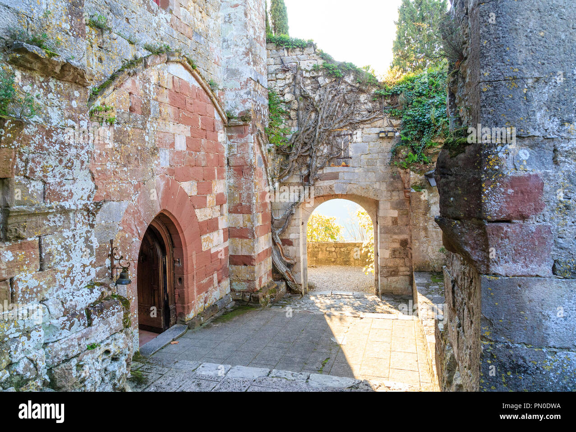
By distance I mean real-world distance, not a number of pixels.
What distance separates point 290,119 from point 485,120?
767cm

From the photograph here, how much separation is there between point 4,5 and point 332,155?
7.28 meters

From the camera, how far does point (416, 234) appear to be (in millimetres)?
8691

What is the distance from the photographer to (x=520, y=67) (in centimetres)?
196

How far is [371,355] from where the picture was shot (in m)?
5.01

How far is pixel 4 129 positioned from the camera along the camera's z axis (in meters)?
2.51

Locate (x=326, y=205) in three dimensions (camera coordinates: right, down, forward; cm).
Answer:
(371, -98, 3723)

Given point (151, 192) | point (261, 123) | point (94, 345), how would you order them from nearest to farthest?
point (94, 345) < point (151, 192) < point (261, 123)

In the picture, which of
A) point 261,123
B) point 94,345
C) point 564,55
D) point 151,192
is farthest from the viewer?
point 261,123

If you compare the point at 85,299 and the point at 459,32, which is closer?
the point at 459,32

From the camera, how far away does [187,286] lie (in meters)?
5.94

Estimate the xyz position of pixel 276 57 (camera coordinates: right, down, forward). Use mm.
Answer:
(-284, -3845, 9337)

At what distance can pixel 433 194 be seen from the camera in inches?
334

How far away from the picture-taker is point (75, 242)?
3.09m

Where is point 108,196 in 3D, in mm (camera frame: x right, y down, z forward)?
(-2023, -216, 4348)

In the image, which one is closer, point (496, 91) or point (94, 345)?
point (496, 91)

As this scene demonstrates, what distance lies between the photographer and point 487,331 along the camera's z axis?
2035 mm

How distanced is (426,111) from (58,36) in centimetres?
763

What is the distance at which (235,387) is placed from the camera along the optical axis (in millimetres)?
3948

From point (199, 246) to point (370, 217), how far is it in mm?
5187

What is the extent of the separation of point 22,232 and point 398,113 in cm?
813

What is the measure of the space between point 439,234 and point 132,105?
21.8 ft

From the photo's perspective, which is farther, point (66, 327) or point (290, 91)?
point (290, 91)
